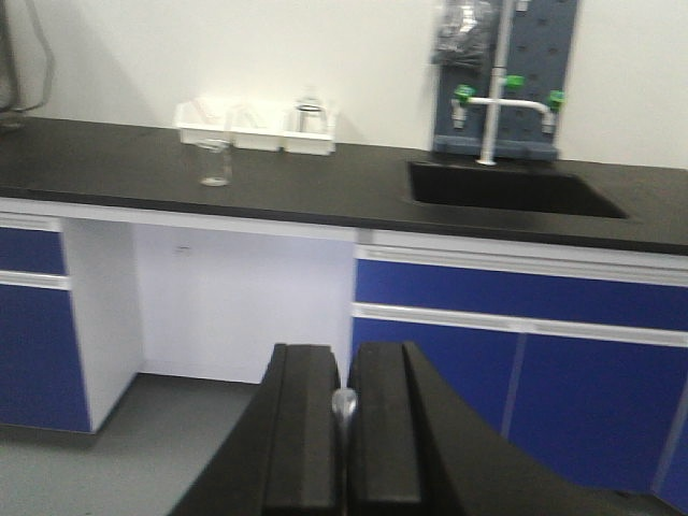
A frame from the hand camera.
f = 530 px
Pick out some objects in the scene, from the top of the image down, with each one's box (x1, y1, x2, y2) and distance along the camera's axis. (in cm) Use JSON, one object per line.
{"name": "clear plastic bag", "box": [432, 0, 497, 69], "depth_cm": 159.8}
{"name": "white lab faucet", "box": [452, 0, 563, 166], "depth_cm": 140.9}
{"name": "white plastic tray", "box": [174, 98, 232, 144], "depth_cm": 167.0}
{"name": "white plastic tray", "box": [230, 102, 288, 152], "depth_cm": 176.6}
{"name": "white plastic tray", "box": [284, 106, 338, 155], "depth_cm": 158.7}
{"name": "clear glass beaker", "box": [195, 139, 232, 186], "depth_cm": 122.1}
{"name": "black sink", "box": [408, 162, 627, 218], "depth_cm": 156.9}
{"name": "blue cabinet", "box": [0, 227, 66, 275], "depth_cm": 121.7}
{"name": "blue cabinet", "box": [356, 260, 688, 331], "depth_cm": 116.8}
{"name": "blue cabinet", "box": [0, 285, 90, 432], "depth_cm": 136.1}
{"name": "blue cabinet", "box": [353, 318, 517, 432], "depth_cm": 123.0}
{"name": "blue cabinet", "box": [508, 335, 688, 491], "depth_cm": 124.6}

